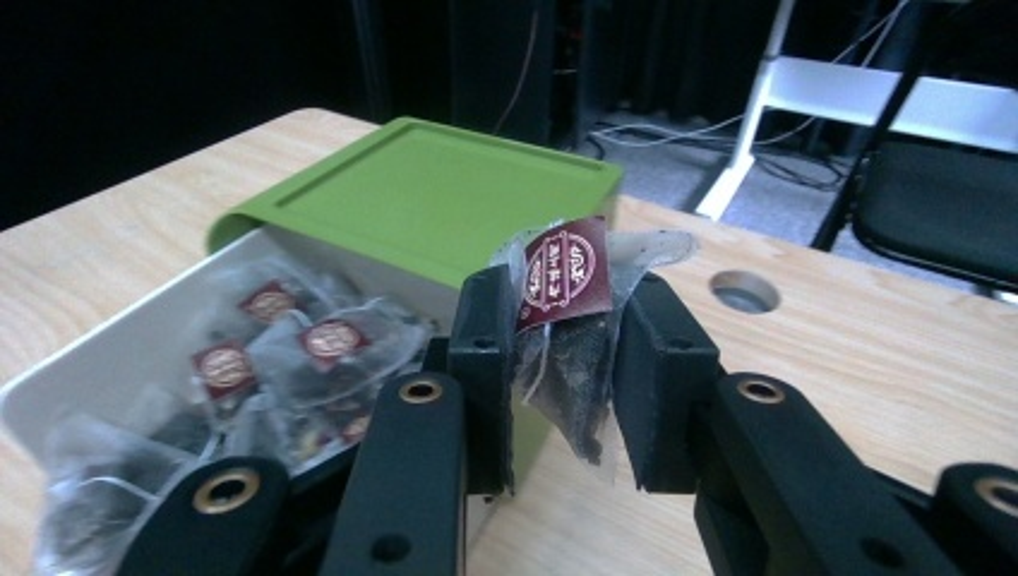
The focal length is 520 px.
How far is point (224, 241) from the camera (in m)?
0.227
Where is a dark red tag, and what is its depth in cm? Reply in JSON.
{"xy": [330, 342], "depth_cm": 17.8}
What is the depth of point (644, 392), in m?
0.077
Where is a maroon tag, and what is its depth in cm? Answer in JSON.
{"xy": [567, 284], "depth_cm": 8.4}
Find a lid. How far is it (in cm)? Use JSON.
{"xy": [421, 198], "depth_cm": 24.2}
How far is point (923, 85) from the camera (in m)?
1.415
